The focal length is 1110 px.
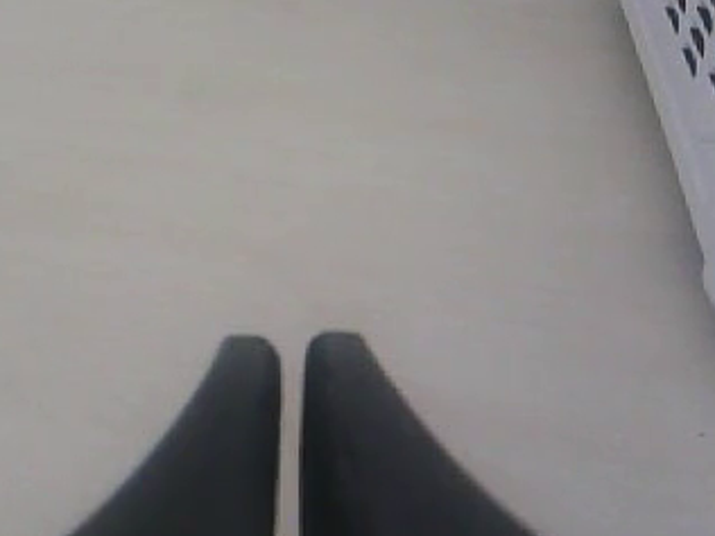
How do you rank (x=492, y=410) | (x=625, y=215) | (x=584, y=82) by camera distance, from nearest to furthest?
(x=492, y=410), (x=625, y=215), (x=584, y=82)

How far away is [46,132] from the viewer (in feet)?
1.552

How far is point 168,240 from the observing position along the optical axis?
425mm

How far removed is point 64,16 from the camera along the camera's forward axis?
55.7cm

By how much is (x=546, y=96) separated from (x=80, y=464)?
1.041ft

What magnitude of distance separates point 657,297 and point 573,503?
115mm

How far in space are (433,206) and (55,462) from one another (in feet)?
0.645

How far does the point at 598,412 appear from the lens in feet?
1.262

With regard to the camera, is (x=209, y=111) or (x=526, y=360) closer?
(x=526, y=360)

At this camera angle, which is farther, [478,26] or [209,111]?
[478,26]

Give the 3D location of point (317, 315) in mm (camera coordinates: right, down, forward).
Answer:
(-14, 17, 403)

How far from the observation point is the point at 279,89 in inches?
20.73

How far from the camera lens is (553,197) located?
1.587ft

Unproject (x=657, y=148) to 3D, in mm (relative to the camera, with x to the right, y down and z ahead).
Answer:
(140, -57, 528)

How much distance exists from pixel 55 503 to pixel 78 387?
1.79 inches

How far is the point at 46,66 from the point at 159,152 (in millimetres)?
89

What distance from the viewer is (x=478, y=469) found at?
35.7cm

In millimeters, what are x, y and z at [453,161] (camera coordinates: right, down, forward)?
(43, -47, 496)

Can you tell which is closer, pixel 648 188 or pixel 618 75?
pixel 648 188

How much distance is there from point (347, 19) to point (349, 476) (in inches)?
20.94

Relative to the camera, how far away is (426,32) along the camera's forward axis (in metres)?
0.595

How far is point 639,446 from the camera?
0.375m

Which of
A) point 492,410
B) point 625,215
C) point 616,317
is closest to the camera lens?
point 492,410
